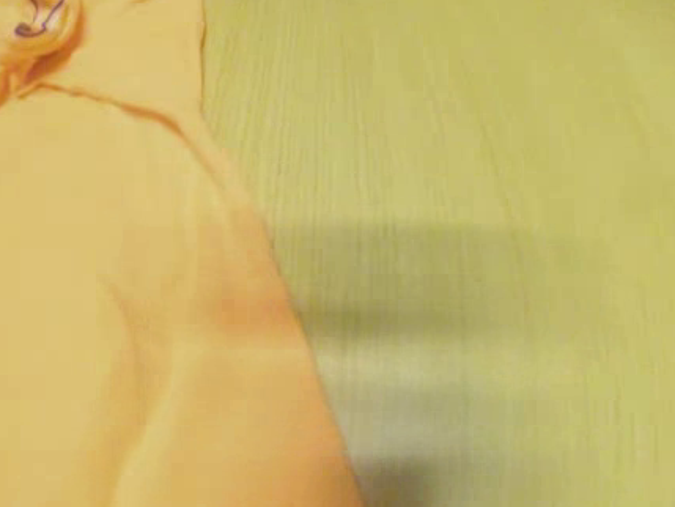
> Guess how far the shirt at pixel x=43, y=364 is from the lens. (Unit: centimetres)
14.3 cm
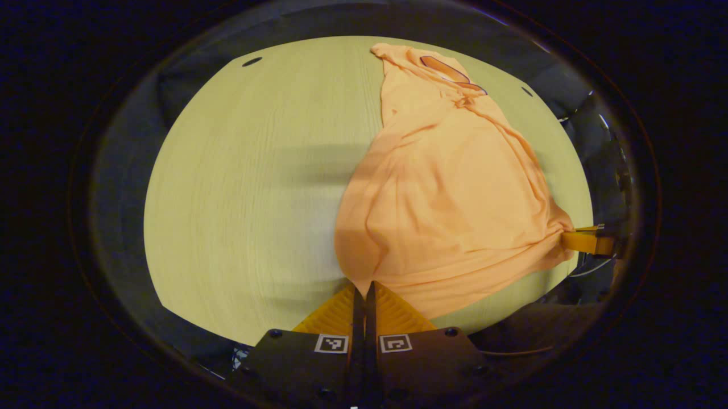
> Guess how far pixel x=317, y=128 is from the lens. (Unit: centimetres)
21.2 cm
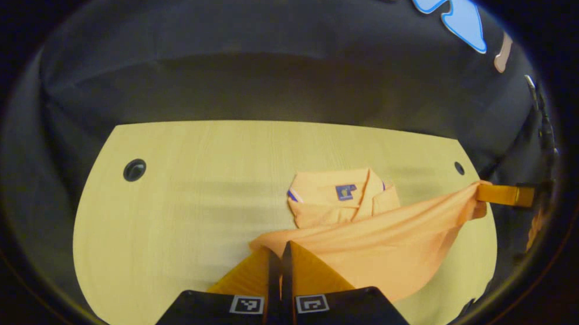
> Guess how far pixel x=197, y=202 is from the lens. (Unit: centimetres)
35.5 cm
